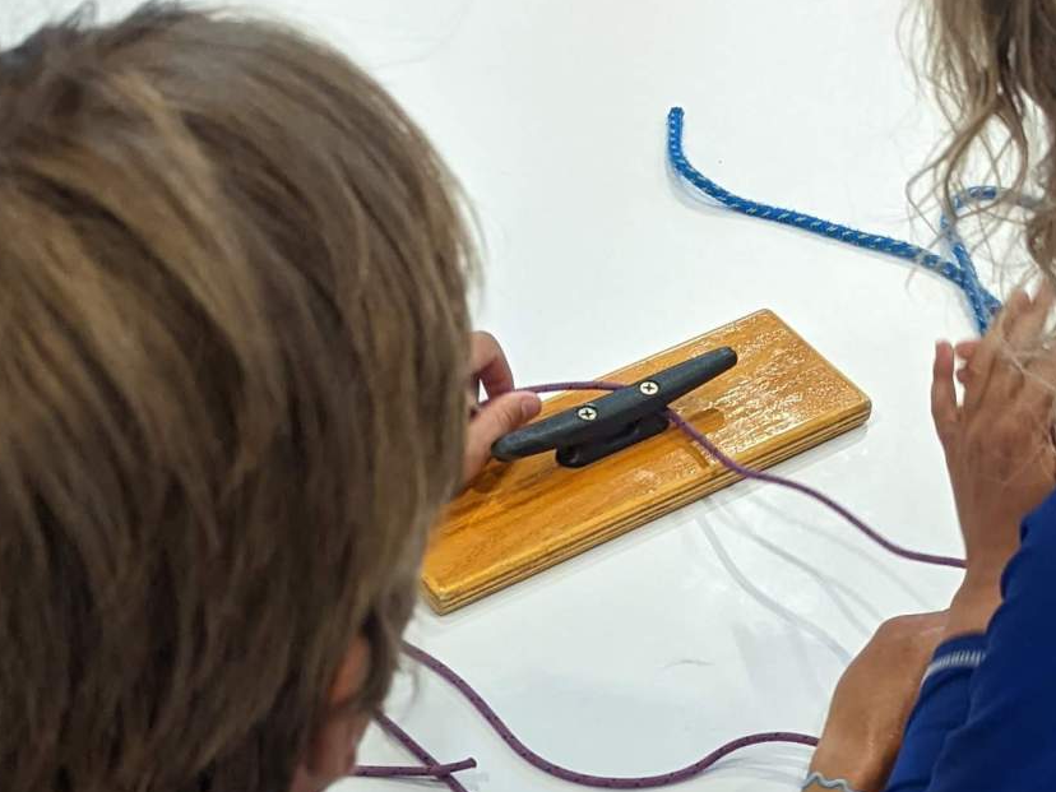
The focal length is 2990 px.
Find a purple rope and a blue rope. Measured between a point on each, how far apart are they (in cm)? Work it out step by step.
Purple rope: pixel (566, 770), depth ≈ 146.6 cm
Blue rope: pixel (848, 231), depth ≈ 175.5 cm
Offset across the image ≈ 34.6 cm
Depth offset = 175.5 - 146.6 = 28.9 cm
Distance = √(offset across the image² + depth offset²) = √(34.6² + 28.9²) = 45.1 cm
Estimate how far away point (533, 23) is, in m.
1.881
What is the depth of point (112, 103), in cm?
97.1
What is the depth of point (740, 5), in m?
1.925
